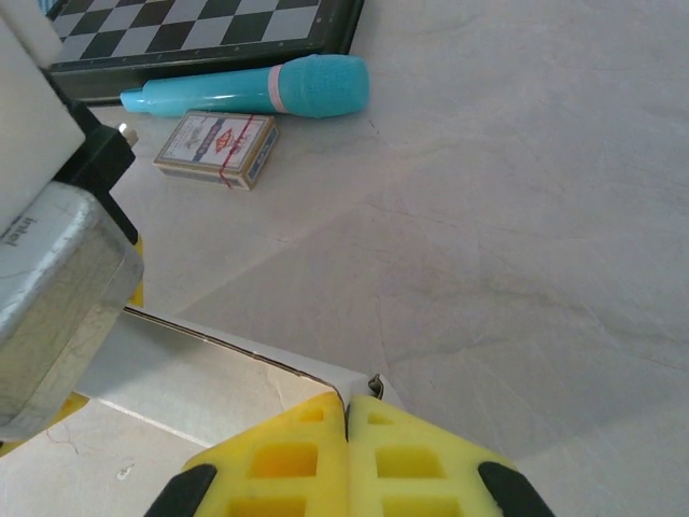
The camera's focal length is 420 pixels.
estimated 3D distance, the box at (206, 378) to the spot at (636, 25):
38 centimetres
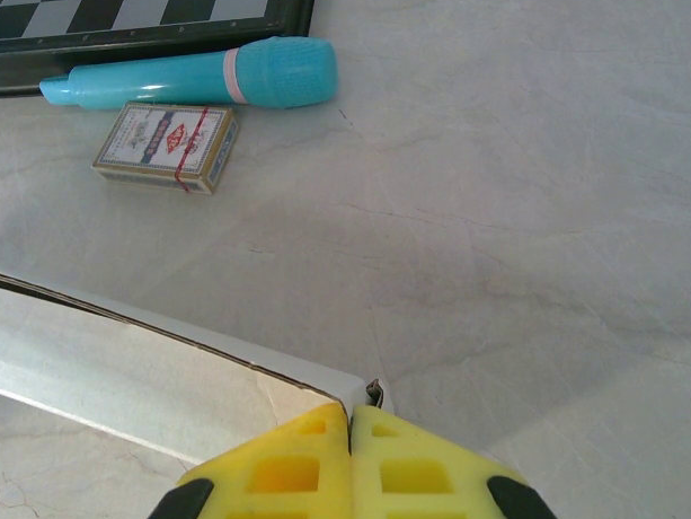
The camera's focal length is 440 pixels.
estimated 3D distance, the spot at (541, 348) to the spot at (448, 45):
22 centimetres
